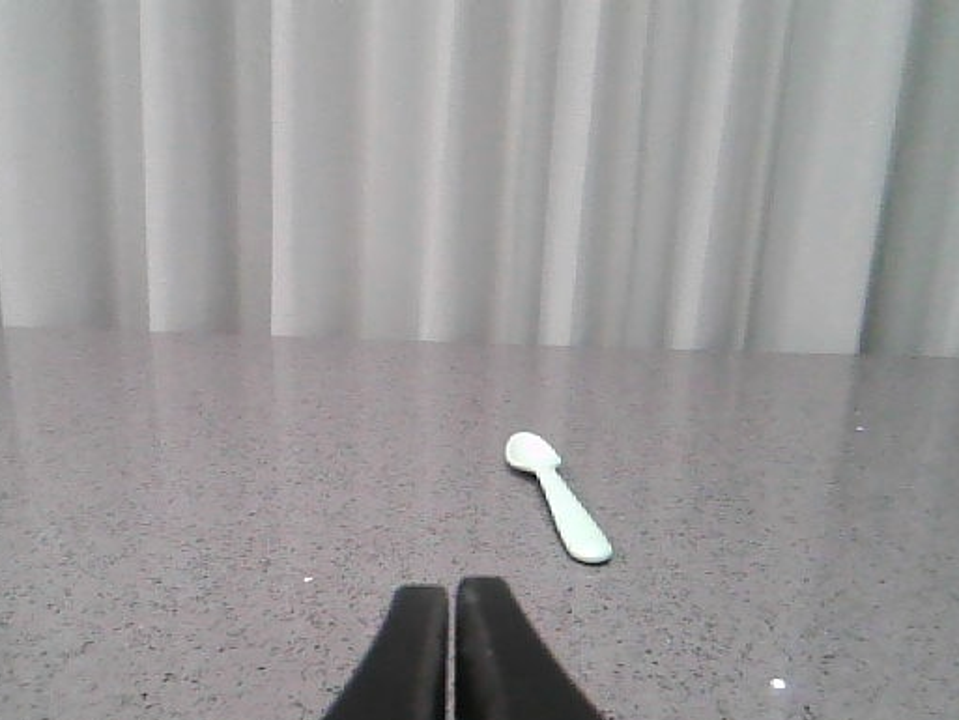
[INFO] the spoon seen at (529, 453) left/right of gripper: right
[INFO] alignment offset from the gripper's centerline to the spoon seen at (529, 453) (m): 0.060 to the right, 0.160 down
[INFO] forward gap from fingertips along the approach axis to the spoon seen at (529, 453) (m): 0.415
